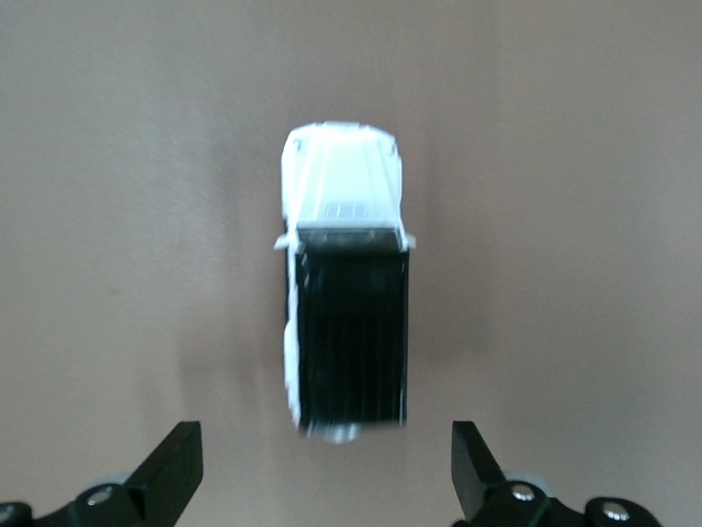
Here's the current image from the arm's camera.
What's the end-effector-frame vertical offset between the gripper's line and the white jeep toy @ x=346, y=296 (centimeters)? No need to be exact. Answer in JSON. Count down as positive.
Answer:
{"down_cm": -5}
